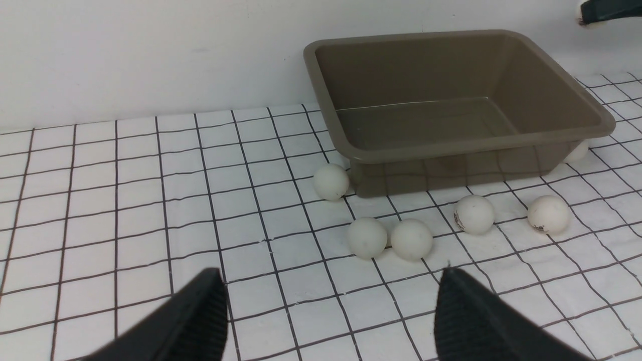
I need to know: is the point at (x=287, y=345) nearer the camera than the point at (x=467, y=229) is? (yes/no) Answer: yes
I'd like to know the distance between the point at (x=287, y=345) and the point at (x=533, y=75). Answer: 45.6cm
In this picture, how far from the camera is the point at (x=517, y=188)? Answer: 53.3cm
